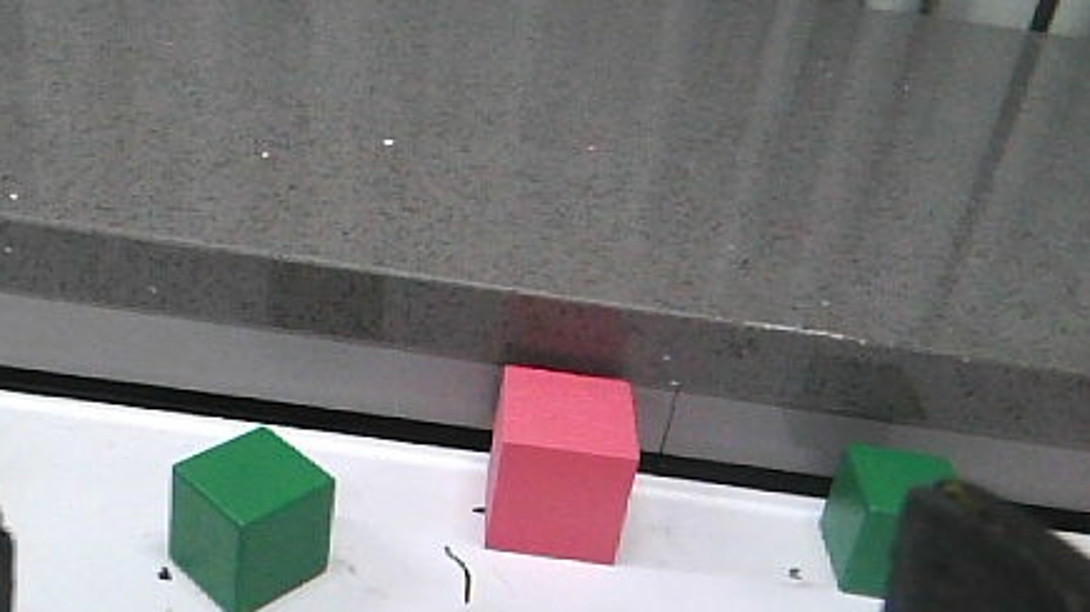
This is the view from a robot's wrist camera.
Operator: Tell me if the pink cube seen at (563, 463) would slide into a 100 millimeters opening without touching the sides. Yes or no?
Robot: yes
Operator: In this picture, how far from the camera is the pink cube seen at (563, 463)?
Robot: around 52.2 centimeters
